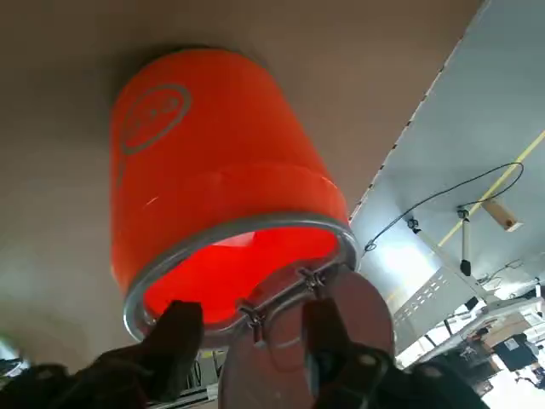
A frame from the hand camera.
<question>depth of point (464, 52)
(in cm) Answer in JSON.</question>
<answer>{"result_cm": 136.3}</answer>
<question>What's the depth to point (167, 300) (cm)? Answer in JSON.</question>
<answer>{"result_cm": 24.9}</answer>
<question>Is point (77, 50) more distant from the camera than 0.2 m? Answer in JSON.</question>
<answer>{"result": true}</answer>
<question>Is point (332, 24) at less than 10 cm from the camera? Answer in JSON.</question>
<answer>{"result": false}</answer>
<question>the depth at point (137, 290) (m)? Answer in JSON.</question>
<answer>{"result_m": 0.180}</answer>
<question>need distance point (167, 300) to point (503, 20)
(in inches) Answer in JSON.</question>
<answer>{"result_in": 65.7}</answer>
